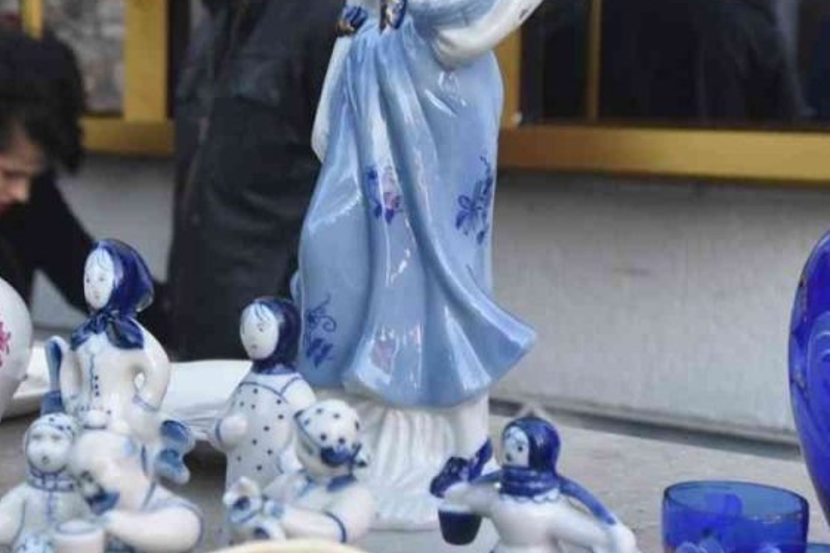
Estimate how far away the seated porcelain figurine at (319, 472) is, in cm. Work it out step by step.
Opposite edges: (223, 497), (372, 496)
True size: about 8.3 cm
Size in pixels = sqrt((372 - 223)^2 + (497 - 496)^2) = 149 px
Focal length: about 1430 px
Depth = focal length * true size / size in pixels = 1430 * 8.3 / 149 = 79.7 cm
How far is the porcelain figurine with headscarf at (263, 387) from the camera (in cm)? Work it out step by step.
Opposite edges: (278, 297), (225, 491)
True size: about 12.5 cm
Size in pixels = sqrt((278 - 225)^2 + (491 - 297)^2) = 201 px
Depth = focal length * true size / size in pixels = 1430 * 12.5 / 201 = 88.9 cm
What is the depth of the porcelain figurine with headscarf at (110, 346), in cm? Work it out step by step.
Opposite edges: (110, 239), (172, 484)
True size: about 15.9 cm
Size in pixels = sqrt((172 - 110)^2 + (484 - 239)^2) = 253 px
Depth = focal length * true size / size in pixels = 1430 * 15.9 / 253 = 89.9 cm
